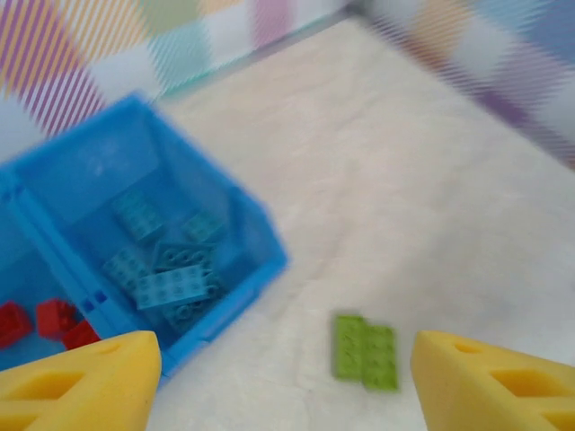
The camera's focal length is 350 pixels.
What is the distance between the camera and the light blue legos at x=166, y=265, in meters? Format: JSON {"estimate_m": 0.380}
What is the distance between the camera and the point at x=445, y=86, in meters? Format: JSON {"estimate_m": 0.581}
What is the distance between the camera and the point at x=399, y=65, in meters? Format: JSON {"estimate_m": 0.600}
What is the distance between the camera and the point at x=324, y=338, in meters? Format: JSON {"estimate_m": 0.369}
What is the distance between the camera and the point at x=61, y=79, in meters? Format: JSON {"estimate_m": 0.436}
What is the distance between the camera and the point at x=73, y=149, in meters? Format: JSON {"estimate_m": 0.352}
